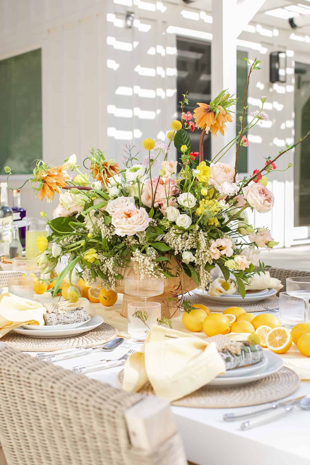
the yellow cloth napkin seen at <173, 363> - width - 0.21m
the silver fork seen at <102, 364> - width - 0.02m
farther object (the wooden footed bowl | the yellow cloth napkin seen at <173, 363>) - The wooden footed bowl
the white dinner plate seen at <62, 331> vs the silver knife seen at <260, 411> farther - The white dinner plate
length (the woven round placemat seen at <236, 393>) - 0.38m
the woven round placemat seen at <236, 393> distance to camera - 1.73m
